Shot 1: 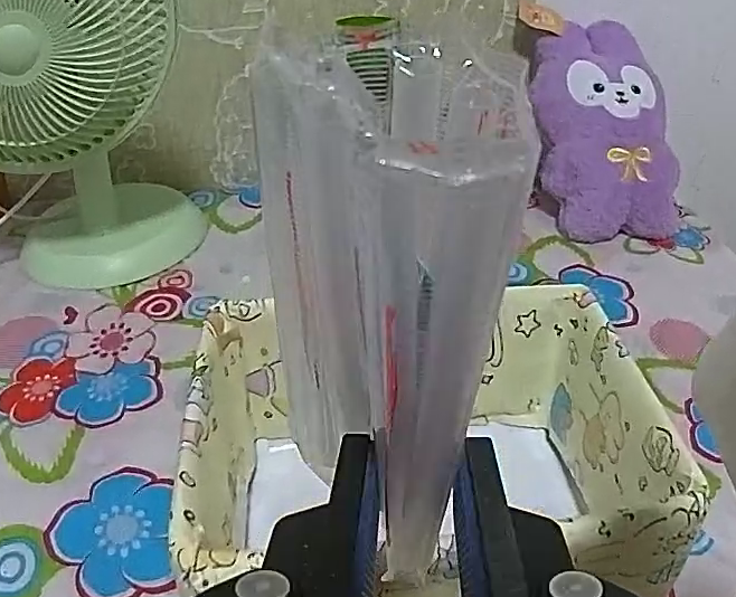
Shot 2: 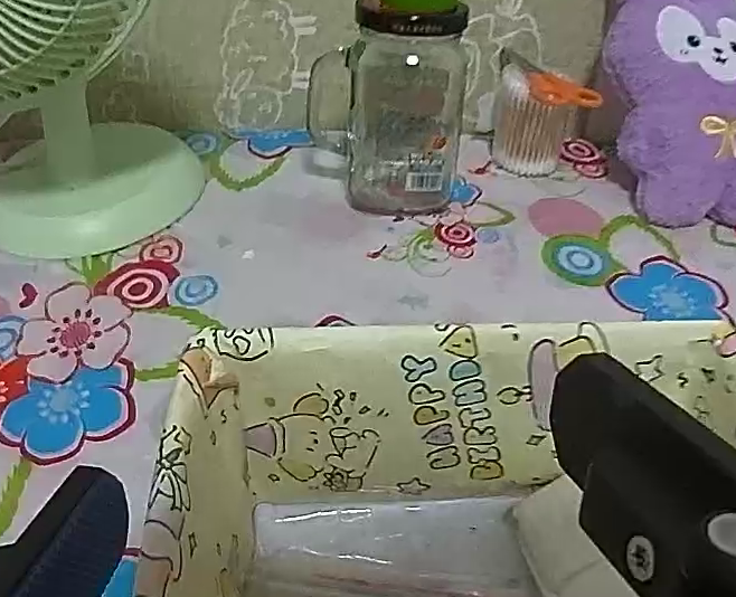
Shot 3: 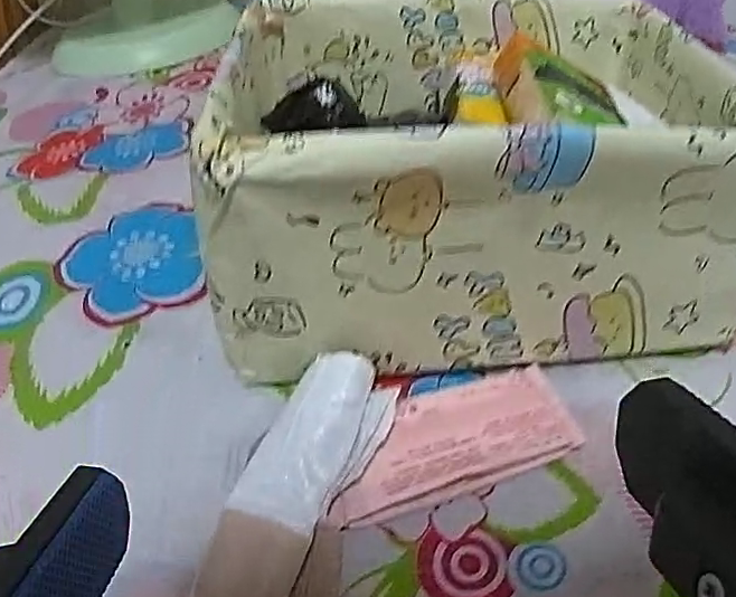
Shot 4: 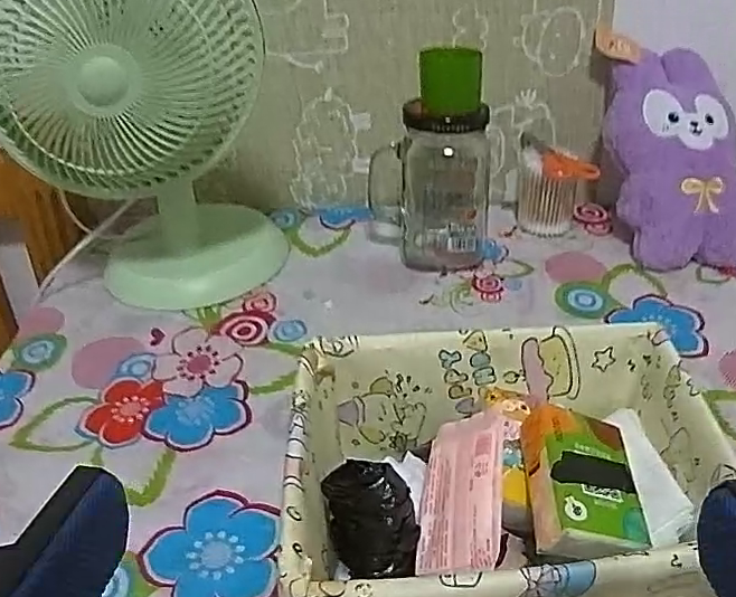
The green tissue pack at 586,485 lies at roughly twenty-eight centimetres from the camera.
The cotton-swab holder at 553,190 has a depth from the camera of sixty-two centimetres.
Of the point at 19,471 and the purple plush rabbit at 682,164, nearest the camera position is the point at 19,471.
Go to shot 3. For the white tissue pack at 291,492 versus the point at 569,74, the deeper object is the point at 569,74.
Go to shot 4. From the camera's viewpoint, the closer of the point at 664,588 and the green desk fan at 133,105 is the point at 664,588.
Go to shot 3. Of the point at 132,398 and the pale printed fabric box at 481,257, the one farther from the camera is the point at 132,398.
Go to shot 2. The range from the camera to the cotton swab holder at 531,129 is fifty centimetres.
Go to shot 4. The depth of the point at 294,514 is twenty-six centimetres.
